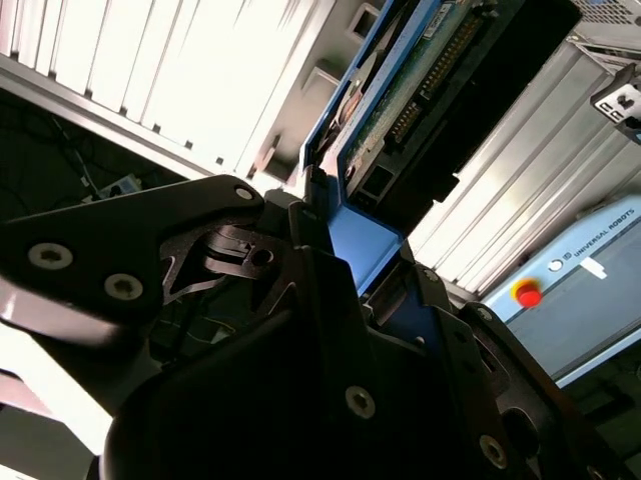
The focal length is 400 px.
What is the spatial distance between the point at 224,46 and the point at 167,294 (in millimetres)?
388

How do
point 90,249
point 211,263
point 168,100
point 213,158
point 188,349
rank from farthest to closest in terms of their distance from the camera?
point 188,349, point 213,158, point 168,100, point 211,263, point 90,249

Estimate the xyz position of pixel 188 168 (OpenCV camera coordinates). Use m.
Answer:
(-0.159, -0.085, 0.482)

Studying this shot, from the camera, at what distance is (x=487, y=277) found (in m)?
0.556

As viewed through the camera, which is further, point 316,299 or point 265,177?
point 265,177

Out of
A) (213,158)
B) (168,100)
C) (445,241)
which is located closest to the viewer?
(168,100)

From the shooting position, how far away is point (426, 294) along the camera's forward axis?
11.7 cm

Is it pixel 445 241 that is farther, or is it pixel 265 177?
pixel 445 241

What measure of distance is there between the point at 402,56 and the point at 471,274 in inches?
18.35

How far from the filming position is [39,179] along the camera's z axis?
1.398 metres

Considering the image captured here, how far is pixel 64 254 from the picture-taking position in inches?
2.68

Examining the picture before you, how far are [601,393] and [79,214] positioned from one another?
7.902 ft

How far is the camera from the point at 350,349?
0.075 m

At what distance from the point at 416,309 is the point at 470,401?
3.6 centimetres

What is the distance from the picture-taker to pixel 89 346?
6.6 centimetres

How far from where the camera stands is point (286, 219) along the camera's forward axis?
11.6 centimetres

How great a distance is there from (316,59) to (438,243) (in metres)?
0.278

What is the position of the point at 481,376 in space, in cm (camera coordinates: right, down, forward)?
(3.6, 3.1, 8.8)

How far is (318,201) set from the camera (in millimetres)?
137

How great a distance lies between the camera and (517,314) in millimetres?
544

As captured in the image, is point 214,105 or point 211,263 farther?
point 214,105

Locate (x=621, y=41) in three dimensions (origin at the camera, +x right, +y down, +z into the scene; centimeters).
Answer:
(23.8, -15.5, 30.9)

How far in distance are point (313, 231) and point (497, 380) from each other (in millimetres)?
65
